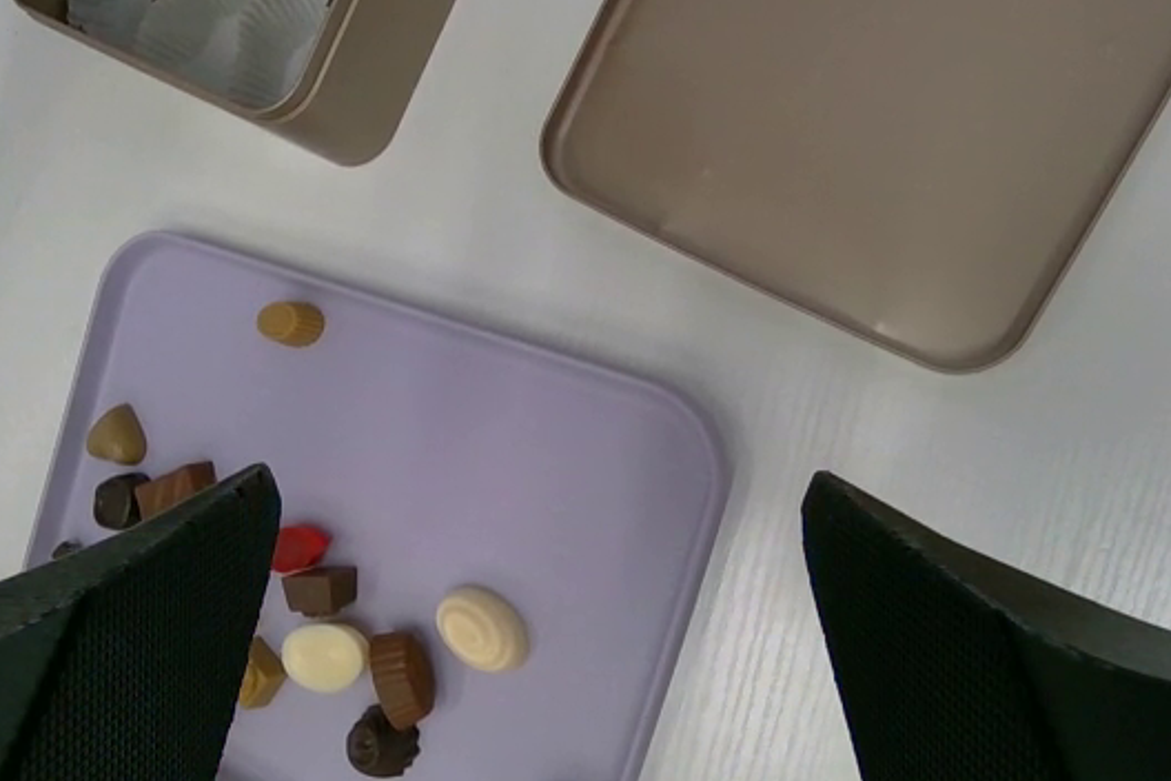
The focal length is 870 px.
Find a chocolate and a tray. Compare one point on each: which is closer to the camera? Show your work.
Chocolate: pixel (384, 751), depth ≈ 33.2 cm
Tray: pixel (872, 80), depth ≈ 29.9 cm
Comparison: 29.9 < 33.2
Closer to the camera: tray
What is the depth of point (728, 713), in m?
0.30
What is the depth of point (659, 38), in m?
0.33
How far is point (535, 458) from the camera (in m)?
0.33
